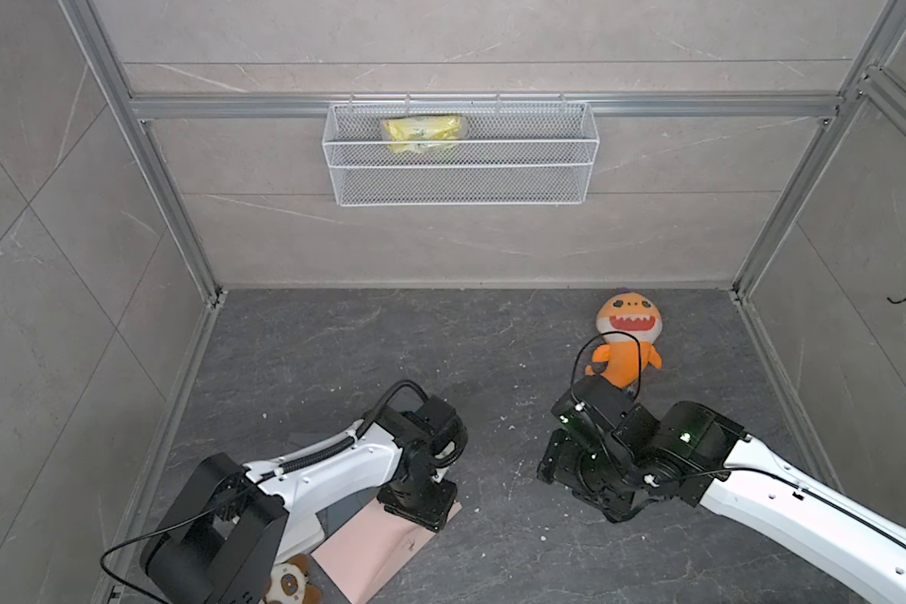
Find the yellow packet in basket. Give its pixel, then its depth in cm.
(425, 136), 85.3 cm
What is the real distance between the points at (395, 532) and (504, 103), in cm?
70.8
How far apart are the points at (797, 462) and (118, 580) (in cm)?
101.5
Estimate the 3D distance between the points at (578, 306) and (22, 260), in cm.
95.5
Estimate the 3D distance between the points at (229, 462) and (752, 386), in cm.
96.7
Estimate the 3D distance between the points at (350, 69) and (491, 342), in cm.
55.9
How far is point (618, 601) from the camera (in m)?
0.824
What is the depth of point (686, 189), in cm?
108.1
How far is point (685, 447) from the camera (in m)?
0.492
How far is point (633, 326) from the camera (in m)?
1.066
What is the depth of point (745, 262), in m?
1.219
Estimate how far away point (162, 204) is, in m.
1.064
